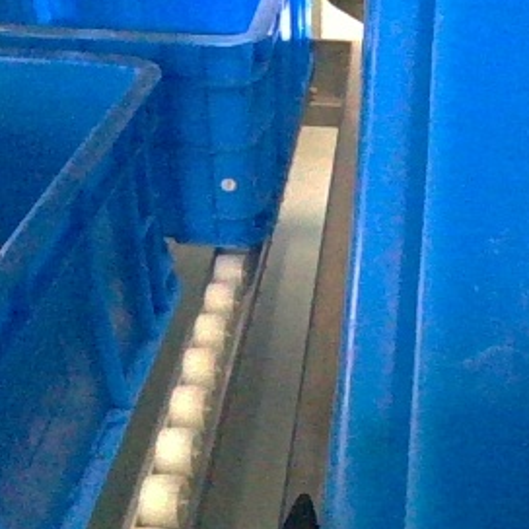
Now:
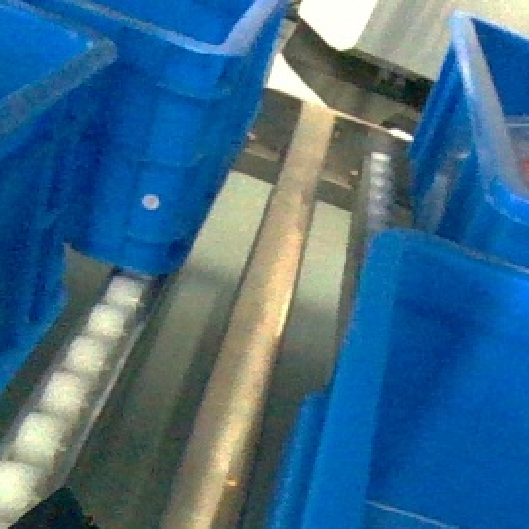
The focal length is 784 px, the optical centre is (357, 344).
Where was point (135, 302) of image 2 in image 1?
[239, 273]
